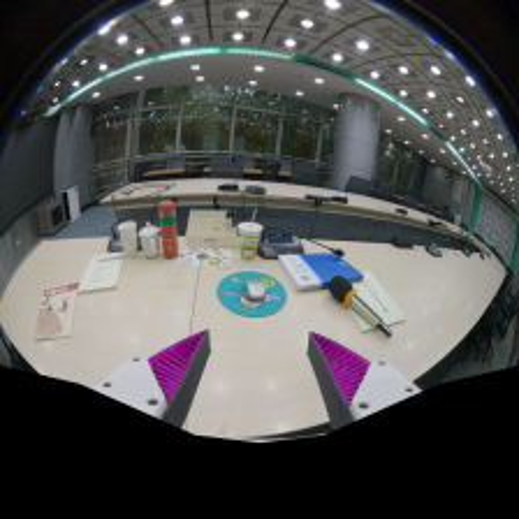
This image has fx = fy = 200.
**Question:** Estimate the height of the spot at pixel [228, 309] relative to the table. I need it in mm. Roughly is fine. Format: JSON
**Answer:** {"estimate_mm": 0}

